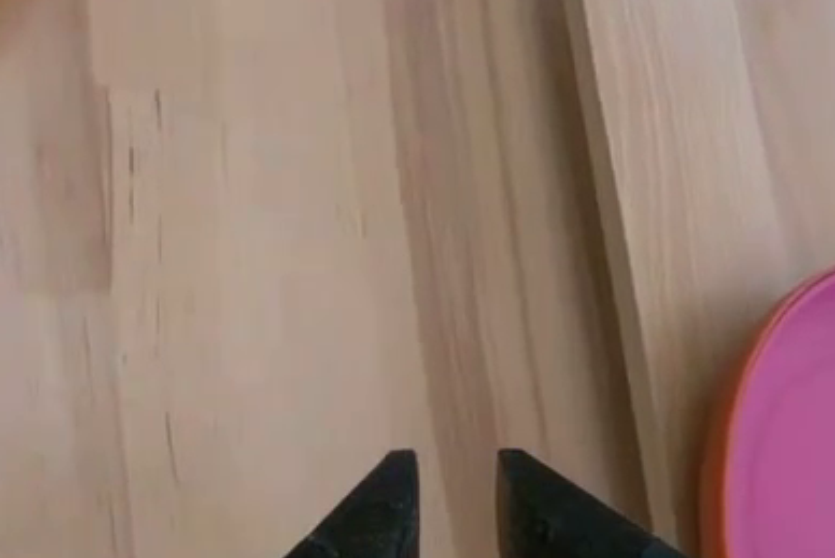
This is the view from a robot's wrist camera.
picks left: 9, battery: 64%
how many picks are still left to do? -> 9 picks
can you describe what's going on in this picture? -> a wrist camera looks down at a pale wooden surface, with two dark gripper fingertips poking in at the bottom. on the right there's a raised wooden board or ledge, and part of a round pink and orange item is cut off by the edge of the frame.
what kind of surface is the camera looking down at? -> it's a light wooden surface with visible grain and some darker streaks.
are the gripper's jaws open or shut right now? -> open, with a gap between them
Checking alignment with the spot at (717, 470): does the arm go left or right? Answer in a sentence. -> The lateral correction needed for the spot at (717, 470) is to the right.
